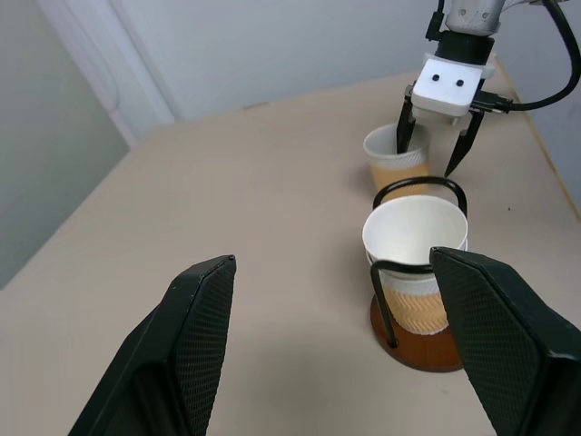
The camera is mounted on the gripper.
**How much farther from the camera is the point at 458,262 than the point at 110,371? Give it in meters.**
0.027 m.

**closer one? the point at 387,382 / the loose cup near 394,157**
The point at 387,382.

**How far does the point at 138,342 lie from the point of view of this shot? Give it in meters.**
0.063 m.

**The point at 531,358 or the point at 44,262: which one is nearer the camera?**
The point at 531,358.

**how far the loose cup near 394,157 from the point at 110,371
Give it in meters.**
0.350 m.

